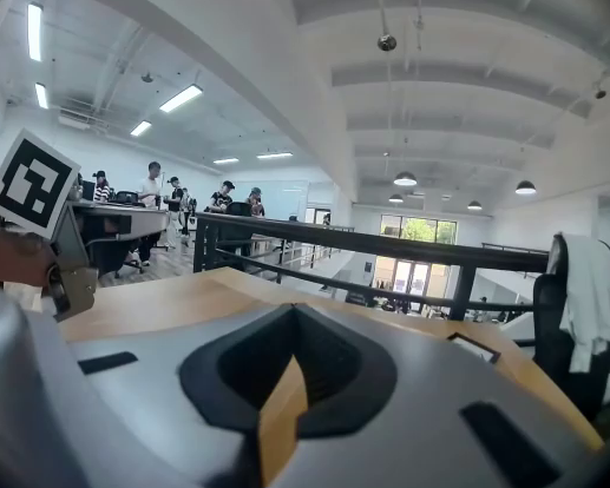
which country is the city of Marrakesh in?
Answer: Morocco
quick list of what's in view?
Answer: A grey and black gripper, a wooden tabletop, a black-and-white square marker, a dark railing, a chair with a light cloth on it, ceiling lights and several people.
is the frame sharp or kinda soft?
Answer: A bit soft, with wide-angle distortion
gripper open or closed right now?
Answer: Can't tell for sure from this view
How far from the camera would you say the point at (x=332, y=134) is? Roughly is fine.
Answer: Its depth is about 3.0 m.
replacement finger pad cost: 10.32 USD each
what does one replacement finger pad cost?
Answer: One replacement finger pad costs 10.32 USD.
